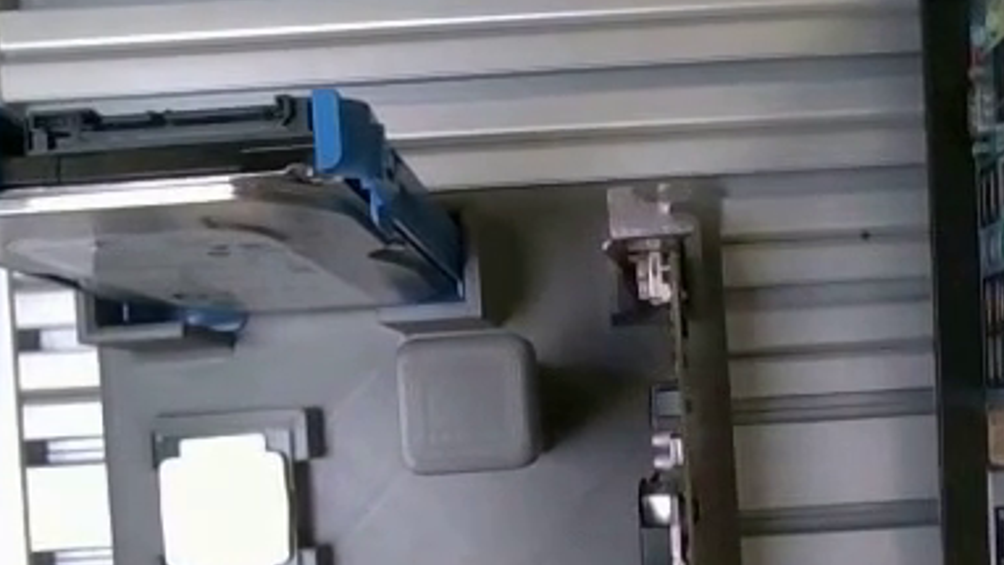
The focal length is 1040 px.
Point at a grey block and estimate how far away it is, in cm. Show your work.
Pixel: (466, 384)
Endpoints: (464, 335), (471, 472)
Apparent span = sqrt((471 - 464)^2 + (472 - 335)^2) = 137 px
True span: about 2.9 cm
Distance = focal length * true span / apparent span = 1040 * 2.9 / 137 = 22.0 cm
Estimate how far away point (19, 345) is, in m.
0.362
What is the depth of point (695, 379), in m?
0.357
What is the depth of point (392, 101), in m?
0.363
